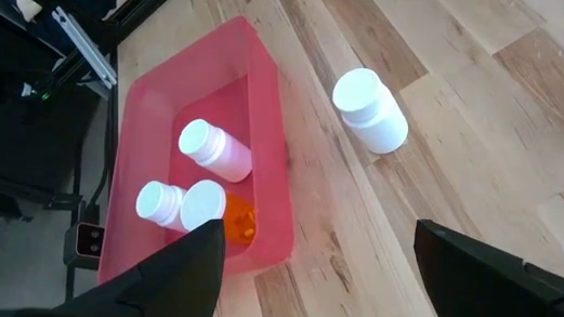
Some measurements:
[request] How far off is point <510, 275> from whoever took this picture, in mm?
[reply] approximately 67 millimeters
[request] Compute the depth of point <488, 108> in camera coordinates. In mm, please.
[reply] approximately 262 millimeters
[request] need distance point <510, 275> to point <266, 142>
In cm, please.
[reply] approximately 25.8 centimeters
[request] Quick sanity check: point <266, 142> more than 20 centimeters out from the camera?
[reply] yep
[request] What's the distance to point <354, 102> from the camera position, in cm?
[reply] approximately 24.5 centimeters
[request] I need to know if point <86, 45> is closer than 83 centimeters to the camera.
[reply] yep
